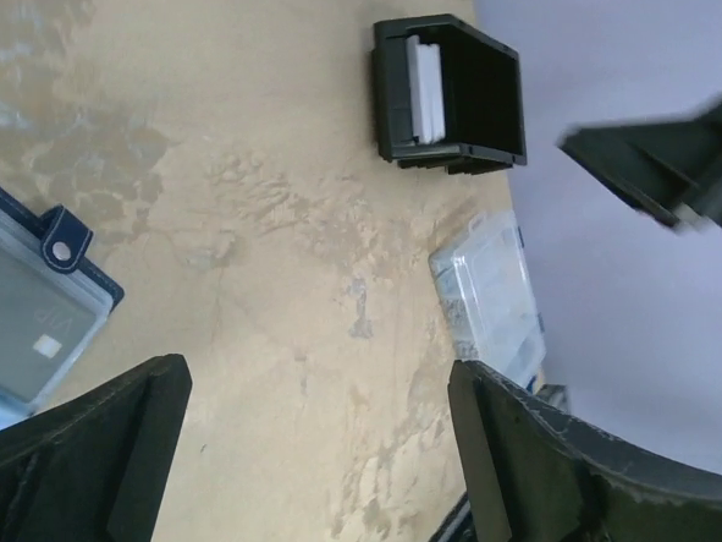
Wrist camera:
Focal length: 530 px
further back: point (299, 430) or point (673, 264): Point (673, 264)
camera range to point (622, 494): 62 mm
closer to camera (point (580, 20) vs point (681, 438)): Point (580, 20)
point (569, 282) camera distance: 754 mm
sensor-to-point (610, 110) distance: 650 mm
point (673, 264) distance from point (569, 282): 133 mm
